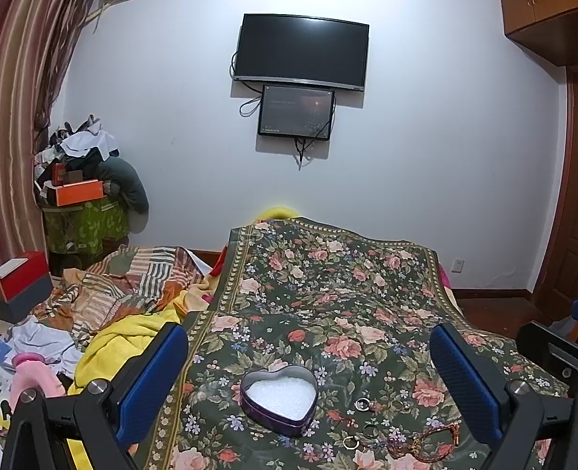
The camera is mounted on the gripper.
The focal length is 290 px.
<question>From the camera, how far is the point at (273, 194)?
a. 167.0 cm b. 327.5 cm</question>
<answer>a. 167.0 cm</answer>
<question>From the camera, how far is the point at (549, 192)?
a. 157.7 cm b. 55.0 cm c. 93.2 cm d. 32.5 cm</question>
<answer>a. 157.7 cm</answer>
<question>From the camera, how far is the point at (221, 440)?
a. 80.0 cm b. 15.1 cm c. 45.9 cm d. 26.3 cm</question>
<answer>d. 26.3 cm</answer>
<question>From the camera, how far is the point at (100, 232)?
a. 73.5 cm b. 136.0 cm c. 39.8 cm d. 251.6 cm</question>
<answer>b. 136.0 cm</answer>
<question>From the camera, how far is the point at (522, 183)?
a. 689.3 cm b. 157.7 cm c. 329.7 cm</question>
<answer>b. 157.7 cm</answer>
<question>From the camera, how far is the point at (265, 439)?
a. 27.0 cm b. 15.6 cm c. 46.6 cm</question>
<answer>a. 27.0 cm</answer>
